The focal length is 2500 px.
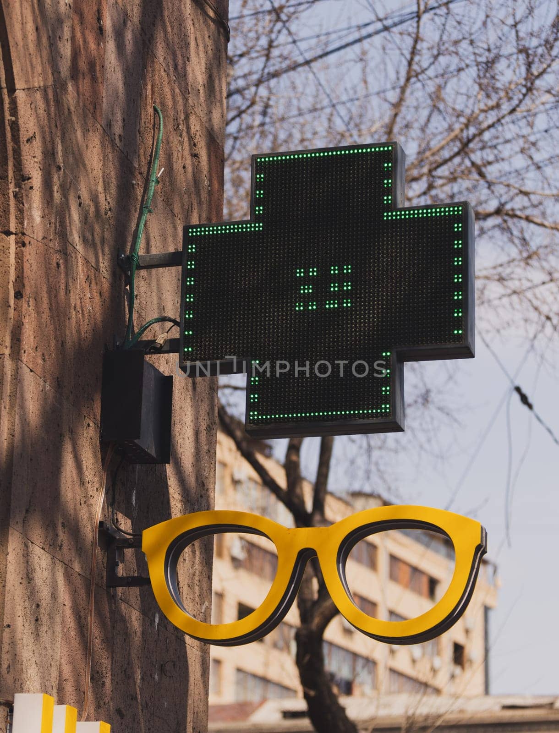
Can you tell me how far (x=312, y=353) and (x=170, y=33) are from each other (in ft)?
11.7

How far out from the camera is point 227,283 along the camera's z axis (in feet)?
36.0

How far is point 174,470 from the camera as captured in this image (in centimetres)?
1252

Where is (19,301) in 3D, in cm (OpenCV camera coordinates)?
(-98, -25, 943)

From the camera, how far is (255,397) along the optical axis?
1045cm

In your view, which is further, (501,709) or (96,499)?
(501,709)

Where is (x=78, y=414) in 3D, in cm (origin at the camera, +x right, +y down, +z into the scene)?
(-82, 20, 1018)

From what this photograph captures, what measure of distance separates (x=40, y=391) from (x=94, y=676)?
1.35 m

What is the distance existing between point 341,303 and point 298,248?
480 mm

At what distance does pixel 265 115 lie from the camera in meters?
26.8

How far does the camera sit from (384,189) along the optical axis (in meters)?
11.0

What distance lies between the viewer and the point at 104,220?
1125 centimetres

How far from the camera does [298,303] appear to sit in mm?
10687

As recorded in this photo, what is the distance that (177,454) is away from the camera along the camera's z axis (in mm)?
12656

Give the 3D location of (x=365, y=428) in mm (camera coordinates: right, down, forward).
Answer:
(347, 250, 10070)

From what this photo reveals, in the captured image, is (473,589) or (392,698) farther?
(392,698)

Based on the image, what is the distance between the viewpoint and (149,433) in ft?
35.9

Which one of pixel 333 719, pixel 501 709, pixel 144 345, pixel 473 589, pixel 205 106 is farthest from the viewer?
pixel 501 709

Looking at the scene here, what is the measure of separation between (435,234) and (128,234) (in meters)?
1.83

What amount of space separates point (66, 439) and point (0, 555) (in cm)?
127

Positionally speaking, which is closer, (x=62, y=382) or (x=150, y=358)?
(x=62, y=382)

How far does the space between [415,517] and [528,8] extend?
13.7 m

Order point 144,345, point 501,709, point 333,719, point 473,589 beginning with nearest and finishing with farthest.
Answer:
1. point 473,589
2. point 144,345
3. point 333,719
4. point 501,709
